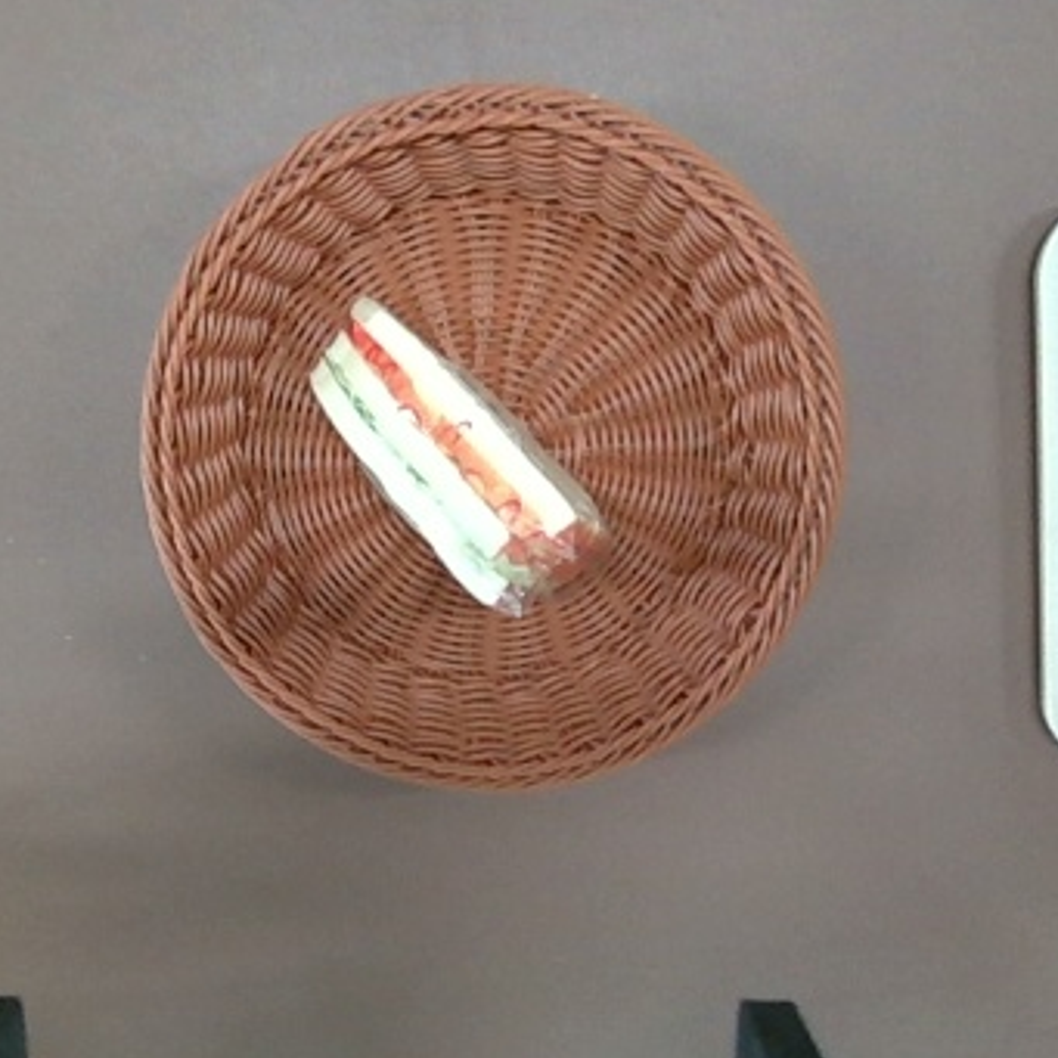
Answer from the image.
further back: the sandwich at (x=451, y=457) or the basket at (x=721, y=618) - The basket
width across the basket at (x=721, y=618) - 29.0cm
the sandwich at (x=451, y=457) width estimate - 5.5cm
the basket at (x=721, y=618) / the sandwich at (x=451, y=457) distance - 15.5cm
